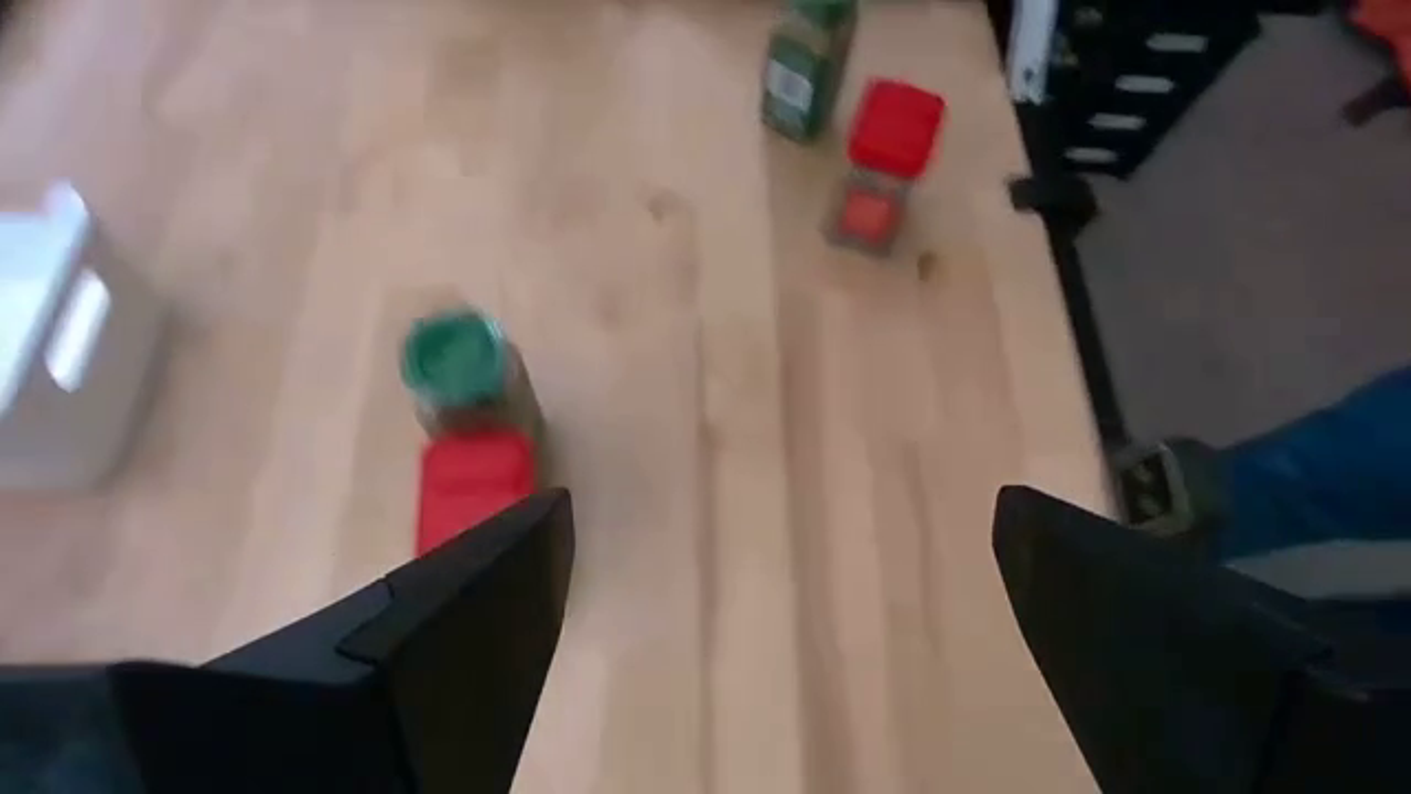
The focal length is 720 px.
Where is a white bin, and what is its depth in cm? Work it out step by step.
Location: (80, 309)
Edges: (82, 201), (82, 486)
Apparent span = 486 - 201 = 285 px
Physical span ≈ 14.2 cm
Distance = focal length · physical span / apparent span = 720 · 14.2 / 285 = 35.9 cm
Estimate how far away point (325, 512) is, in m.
0.368
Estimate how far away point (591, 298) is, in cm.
43.2
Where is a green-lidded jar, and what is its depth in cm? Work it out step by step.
Location: (810, 43)
Edges: (768, 58), (844, 74)
Apparent span = √((844 - 768)² + (74 - 58)²) = 78 px
Physical span ≈ 4.9 cm
Distance = focal length · physical span / apparent span = 720 · 4.9 / 78 = 45.2 cm
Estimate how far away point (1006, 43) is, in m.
0.550
